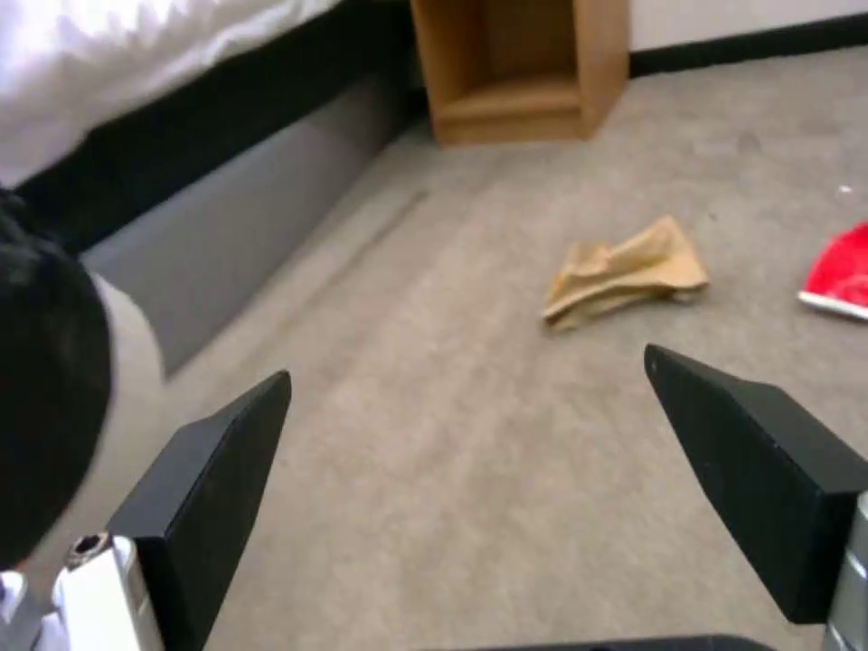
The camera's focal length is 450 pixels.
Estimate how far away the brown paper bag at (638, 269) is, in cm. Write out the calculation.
Physical span ≈ 16.8 cm
Opposite edges: (548, 297), (695, 252)
Span in pixels = √((695 − 548)² + (297 − 252)²) = 154 px
Depth = focal length × physical span / span in pixels = 450 × 16.8 / 154 = 49.1 cm
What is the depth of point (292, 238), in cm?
92.9
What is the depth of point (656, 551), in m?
0.337
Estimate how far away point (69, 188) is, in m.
0.605
